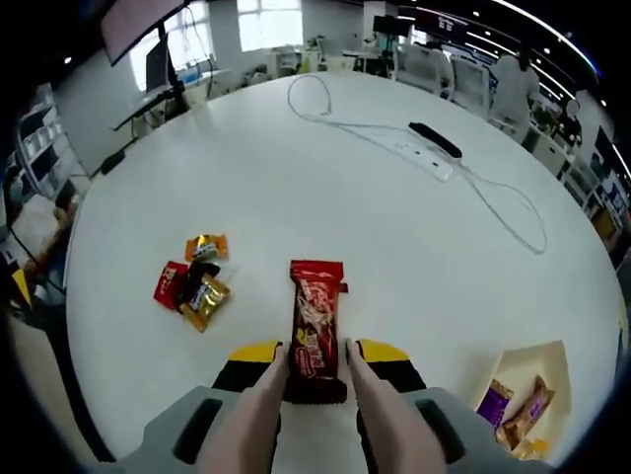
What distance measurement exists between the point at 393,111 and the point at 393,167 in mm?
255

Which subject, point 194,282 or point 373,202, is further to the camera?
point 373,202

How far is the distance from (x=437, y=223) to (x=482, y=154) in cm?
28.4

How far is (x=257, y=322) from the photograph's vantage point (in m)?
0.144

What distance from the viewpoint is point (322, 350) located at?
0.109 meters

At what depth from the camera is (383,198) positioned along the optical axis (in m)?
0.214

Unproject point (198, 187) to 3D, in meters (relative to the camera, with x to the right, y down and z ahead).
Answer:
(-0.159, -0.076, 0.236)

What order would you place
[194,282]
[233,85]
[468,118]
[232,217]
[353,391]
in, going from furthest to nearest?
[233,85], [468,118], [232,217], [194,282], [353,391]

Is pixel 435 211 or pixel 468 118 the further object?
pixel 468 118

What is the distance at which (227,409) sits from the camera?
0.143 feet

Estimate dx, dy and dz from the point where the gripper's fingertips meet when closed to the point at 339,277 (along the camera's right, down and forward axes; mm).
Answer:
(3, -33, 13)

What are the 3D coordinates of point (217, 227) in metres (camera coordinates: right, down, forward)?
(-0.104, -0.018, 0.196)

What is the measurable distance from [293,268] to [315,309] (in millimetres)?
34

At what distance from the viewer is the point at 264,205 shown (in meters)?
0.210

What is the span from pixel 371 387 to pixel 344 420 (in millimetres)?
79

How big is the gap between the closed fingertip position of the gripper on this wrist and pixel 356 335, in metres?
0.021

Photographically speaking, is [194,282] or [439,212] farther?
[439,212]

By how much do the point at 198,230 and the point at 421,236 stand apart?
22.6cm

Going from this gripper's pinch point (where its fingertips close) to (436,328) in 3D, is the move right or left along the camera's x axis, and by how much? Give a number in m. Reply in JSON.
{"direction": "right", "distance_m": 0.081}

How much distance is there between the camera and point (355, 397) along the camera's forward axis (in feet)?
0.368

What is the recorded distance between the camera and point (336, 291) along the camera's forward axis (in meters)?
0.135

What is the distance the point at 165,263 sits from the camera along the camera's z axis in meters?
0.172

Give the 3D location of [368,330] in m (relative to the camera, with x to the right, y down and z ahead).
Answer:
(0.036, 0.062, 0.140)

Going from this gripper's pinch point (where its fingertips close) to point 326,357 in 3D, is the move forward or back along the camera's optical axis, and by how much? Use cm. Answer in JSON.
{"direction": "back", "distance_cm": 2.2}

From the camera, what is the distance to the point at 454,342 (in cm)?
12.8

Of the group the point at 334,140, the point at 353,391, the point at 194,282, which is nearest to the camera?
the point at 353,391

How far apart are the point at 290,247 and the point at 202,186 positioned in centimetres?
16.0
